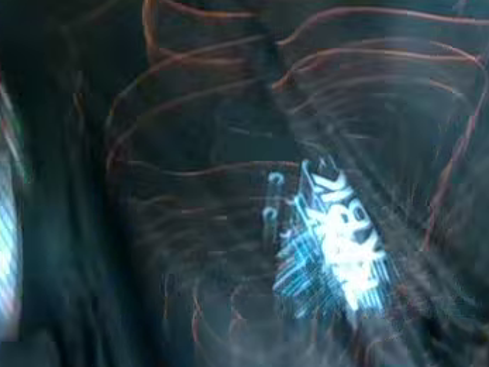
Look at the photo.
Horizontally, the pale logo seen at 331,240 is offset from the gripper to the right.
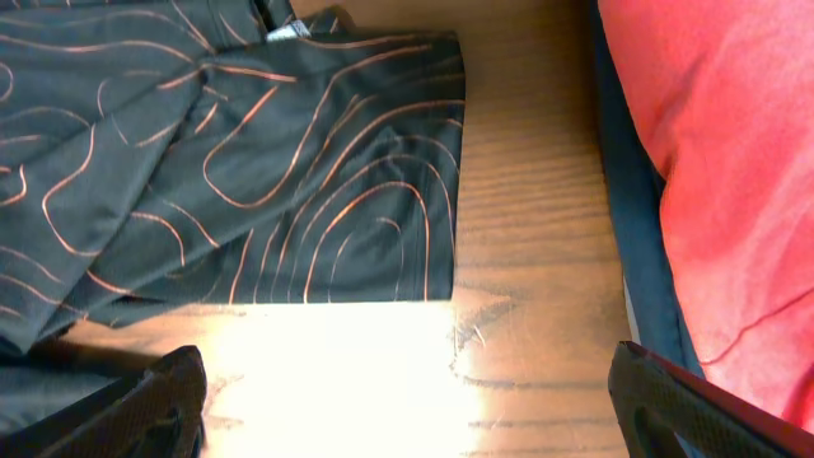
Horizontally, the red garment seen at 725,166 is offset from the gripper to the right.
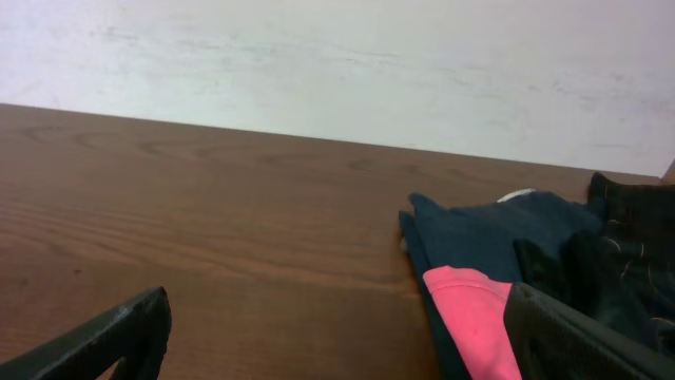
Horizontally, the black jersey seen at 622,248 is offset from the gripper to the right.
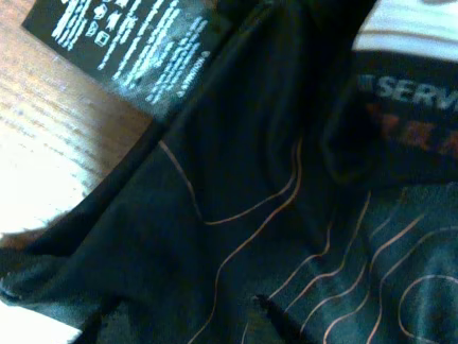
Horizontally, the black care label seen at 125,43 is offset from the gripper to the left.
